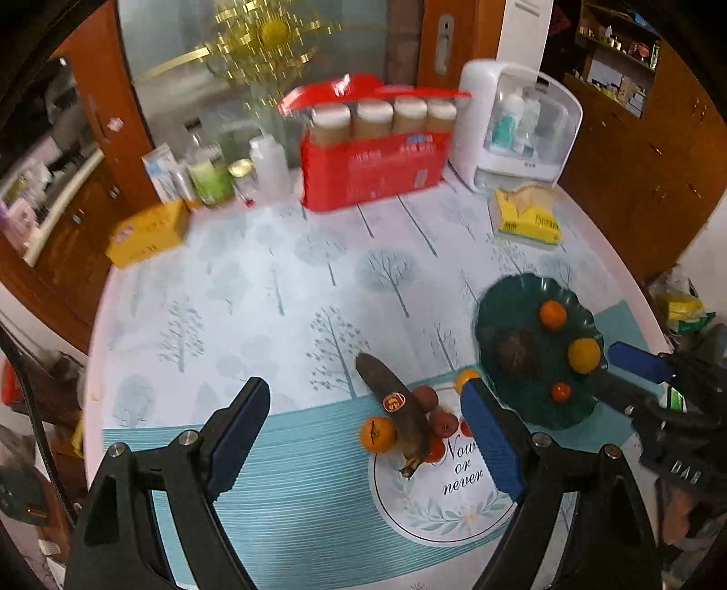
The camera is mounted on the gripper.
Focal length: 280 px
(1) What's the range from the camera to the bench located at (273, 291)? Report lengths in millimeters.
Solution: 389 millimeters
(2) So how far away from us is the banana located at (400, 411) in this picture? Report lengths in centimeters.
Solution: 26.9 centimeters
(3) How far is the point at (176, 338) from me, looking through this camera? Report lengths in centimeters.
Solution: 34.4 centimeters
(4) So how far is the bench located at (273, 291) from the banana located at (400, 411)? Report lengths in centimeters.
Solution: 24.3 centimeters
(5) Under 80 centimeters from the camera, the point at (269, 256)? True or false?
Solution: true
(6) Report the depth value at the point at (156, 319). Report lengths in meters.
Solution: 0.359 meters
